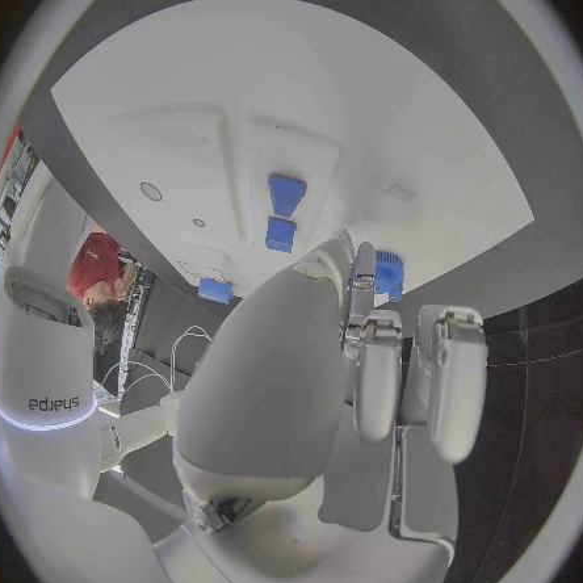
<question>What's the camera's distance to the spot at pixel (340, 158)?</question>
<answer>~9.2 cm</answer>
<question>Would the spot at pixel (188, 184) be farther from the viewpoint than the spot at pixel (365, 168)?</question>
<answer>Yes</answer>
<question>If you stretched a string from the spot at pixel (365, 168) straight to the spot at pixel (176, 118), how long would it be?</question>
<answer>~11.8 cm</answer>
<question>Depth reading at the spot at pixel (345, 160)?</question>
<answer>~9.3 cm</answer>
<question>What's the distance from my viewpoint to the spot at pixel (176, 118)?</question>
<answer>~7.5 cm</answer>
